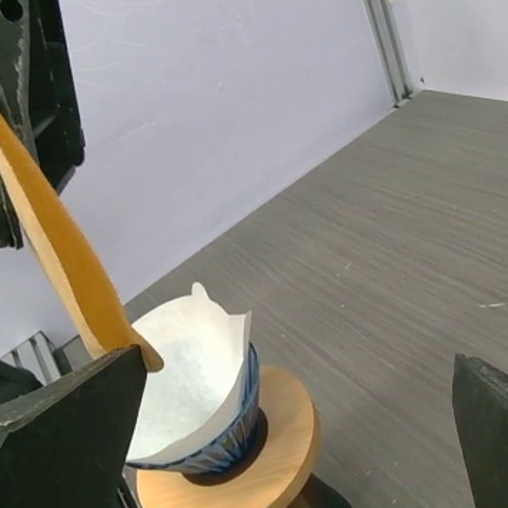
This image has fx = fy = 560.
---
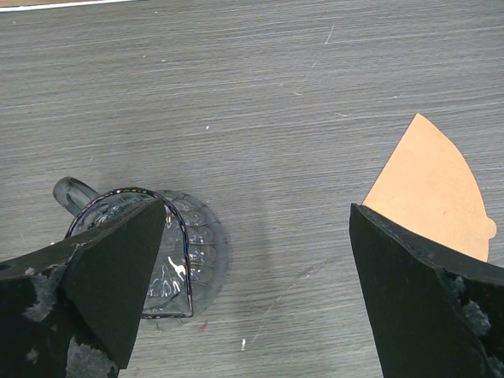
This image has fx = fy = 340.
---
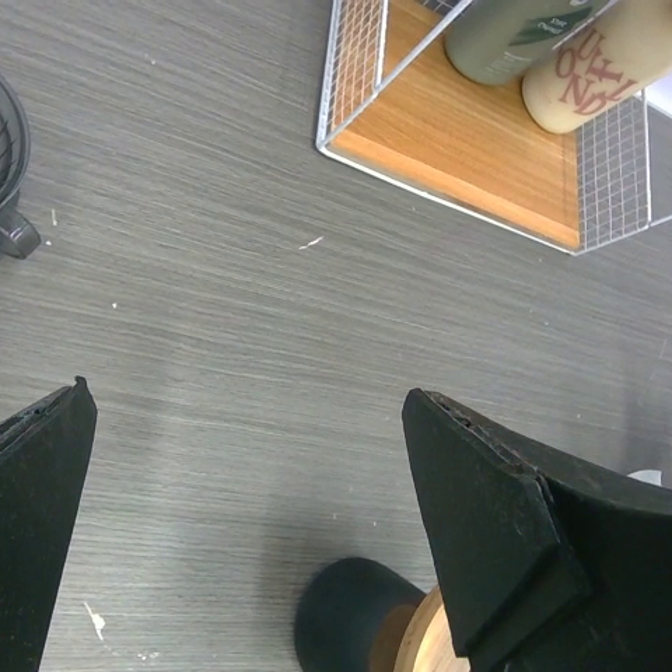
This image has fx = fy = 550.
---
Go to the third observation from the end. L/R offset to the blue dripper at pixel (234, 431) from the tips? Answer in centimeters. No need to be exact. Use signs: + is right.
-3
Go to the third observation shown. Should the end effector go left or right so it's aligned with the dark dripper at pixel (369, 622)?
right
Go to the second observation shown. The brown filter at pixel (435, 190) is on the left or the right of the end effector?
right
